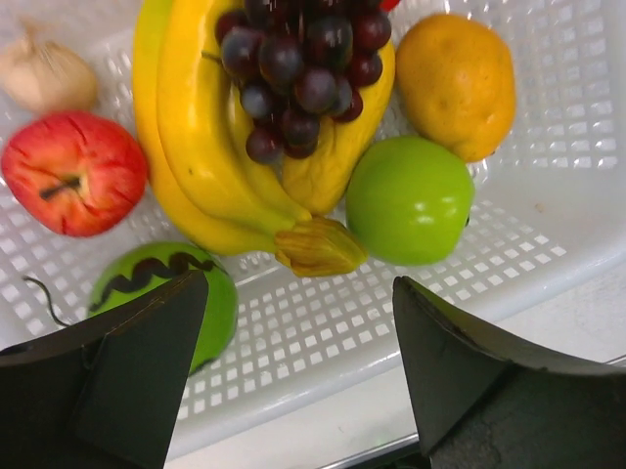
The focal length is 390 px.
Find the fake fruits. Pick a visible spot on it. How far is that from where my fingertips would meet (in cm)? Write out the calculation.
Where the fingertips would meet: pixel (298, 283), depth ≈ 14.9 cm
Fake fruits: pixel (408, 200), depth ≈ 20.7 cm
Forward = object depth − fingertip depth = 20.7 − 14.9 = 5.8 cm
Right of the fingertips ≈ 5.7 cm
Down from the fingertips ≈ -3.8 cm
Distance = √(forward² + right² + down²) = √(5.8² + 5.7² + (-3.8)²) = 9.0 cm
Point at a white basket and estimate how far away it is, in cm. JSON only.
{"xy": [552, 128], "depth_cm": 22.8}
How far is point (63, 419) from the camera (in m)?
0.07
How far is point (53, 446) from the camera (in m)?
0.07
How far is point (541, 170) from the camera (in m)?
0.25
